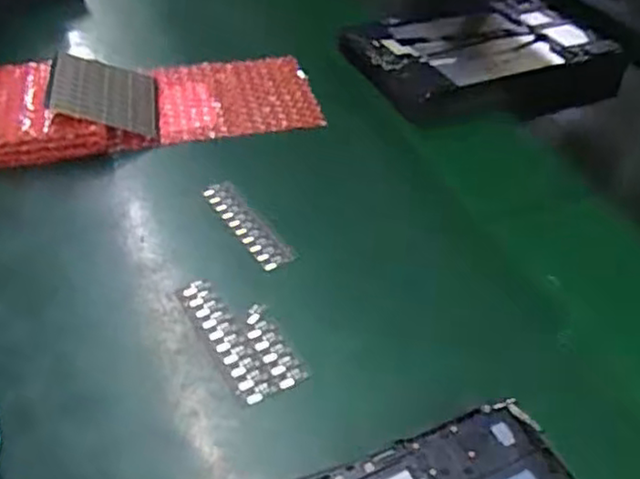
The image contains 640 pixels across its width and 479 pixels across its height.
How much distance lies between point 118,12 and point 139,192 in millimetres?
396

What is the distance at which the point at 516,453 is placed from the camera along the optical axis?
316 millimetres

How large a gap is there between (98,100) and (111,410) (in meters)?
0.276

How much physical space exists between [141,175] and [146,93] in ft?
0.231

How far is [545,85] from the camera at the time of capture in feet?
1.995

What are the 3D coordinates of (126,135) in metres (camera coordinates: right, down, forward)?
(-0.152, -0.082, 0.531)

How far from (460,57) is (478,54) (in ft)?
0.052

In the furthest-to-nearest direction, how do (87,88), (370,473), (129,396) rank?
(87,88) → (129,396) → (370,473)

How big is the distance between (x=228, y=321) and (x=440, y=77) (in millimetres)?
302

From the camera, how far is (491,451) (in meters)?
0.317

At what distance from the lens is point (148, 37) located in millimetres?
906

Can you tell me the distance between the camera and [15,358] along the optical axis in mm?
376

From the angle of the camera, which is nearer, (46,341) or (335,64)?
(46,341)

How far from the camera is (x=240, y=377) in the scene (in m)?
0.375

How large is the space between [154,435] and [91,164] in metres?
0.270

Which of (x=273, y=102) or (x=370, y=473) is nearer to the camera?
(x=370, y=473)

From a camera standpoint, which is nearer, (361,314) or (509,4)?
(361,314)

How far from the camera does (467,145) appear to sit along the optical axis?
0.549m

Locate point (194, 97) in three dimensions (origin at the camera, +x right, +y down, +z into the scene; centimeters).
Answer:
(-10.8, -12.2, 58.7)

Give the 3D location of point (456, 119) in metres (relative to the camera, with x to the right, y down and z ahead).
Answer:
(0.114, -0.100, 0.567)

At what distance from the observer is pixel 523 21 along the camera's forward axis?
2.245 ft

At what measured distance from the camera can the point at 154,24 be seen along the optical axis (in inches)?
34.85

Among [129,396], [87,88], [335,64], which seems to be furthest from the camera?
[335,64]
